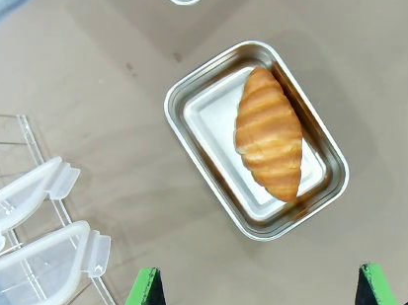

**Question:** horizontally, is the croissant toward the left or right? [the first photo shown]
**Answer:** Right.

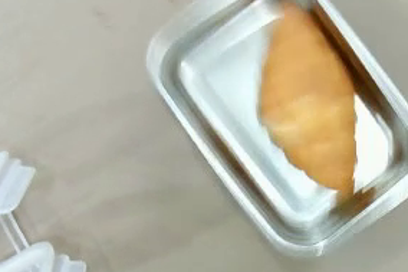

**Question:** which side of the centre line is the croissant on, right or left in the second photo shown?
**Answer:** Right.

